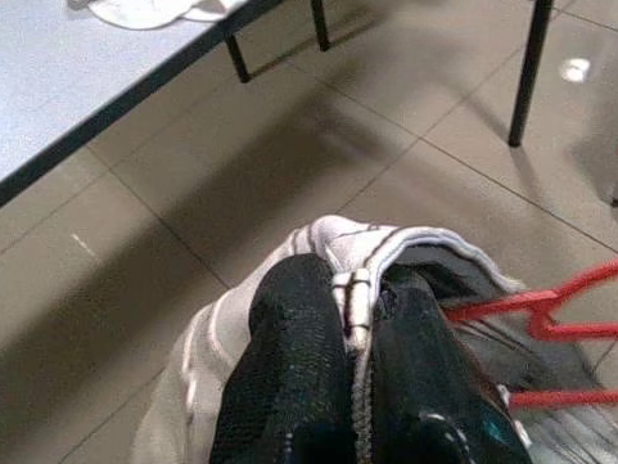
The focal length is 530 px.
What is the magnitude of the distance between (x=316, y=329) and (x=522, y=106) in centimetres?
103.6

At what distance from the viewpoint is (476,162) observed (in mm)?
1068

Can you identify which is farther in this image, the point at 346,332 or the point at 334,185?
the point at 334,185

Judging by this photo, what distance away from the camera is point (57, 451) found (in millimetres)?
918

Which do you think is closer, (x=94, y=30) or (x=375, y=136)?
(x=94, y=30)

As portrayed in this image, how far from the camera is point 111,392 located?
3.145 ft

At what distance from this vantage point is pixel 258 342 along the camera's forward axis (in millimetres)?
68

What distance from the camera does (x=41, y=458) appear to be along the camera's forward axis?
36.08 inches

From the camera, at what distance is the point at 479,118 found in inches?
44.18

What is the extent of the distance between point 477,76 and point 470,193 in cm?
31.9

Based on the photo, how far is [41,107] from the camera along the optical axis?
372 millimetres

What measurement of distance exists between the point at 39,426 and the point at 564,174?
111.3cm

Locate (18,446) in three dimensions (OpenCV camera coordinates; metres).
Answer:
(-0.538, 0.398, 0.941)

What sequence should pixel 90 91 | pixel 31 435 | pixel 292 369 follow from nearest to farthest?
pixel 292 369
pixel 90 91
pixel 31 435

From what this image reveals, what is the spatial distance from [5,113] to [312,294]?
0.387 metres

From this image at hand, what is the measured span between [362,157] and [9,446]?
89.4 cm

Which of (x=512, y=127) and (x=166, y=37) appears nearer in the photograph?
(x=166, y=37)

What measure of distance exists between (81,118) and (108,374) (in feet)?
2.458

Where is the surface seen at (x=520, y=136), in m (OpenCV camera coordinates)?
(0.428, -0.191, 1.055)

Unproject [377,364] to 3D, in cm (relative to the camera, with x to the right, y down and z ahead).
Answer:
(0.9, 1.8, 7.0)

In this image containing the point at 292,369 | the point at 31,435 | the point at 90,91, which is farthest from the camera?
the point at 31,435

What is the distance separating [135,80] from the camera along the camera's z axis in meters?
0.367

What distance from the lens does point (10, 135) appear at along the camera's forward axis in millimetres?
362
